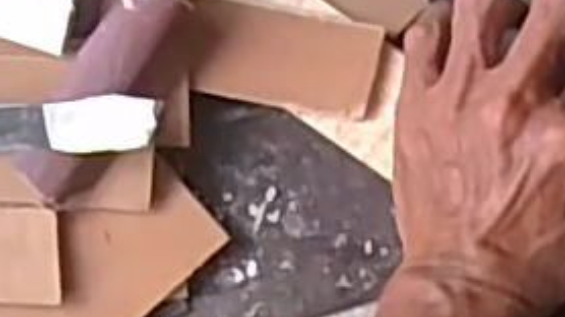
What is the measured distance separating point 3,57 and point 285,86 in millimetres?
114

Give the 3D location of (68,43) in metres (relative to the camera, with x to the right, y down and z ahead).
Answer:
(-0.084, -0.045, 0.462)

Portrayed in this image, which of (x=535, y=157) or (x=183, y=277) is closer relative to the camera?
(x=535, y=157)

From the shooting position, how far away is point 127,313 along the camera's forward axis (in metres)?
0.500

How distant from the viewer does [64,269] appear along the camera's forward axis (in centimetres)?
49.1

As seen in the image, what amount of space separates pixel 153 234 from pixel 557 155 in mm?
168

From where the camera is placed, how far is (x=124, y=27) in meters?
0.449

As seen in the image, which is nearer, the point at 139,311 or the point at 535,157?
the point at 535,157

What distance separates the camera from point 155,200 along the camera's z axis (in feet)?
1.590

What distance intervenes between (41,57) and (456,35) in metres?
0.160

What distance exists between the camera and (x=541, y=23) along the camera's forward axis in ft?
1.407

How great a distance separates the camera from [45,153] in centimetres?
46.3

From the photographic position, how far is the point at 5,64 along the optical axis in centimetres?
46.6

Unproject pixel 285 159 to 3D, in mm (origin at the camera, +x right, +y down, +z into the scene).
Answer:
(1, 0, 497)

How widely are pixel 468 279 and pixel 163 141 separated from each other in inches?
5.28

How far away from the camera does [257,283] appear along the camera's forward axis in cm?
50.6

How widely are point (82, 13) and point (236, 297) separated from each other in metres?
0.138

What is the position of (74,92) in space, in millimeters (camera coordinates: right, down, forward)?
(-81, -26, 458)

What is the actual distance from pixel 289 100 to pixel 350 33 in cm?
3.7

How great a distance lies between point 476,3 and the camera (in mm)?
433
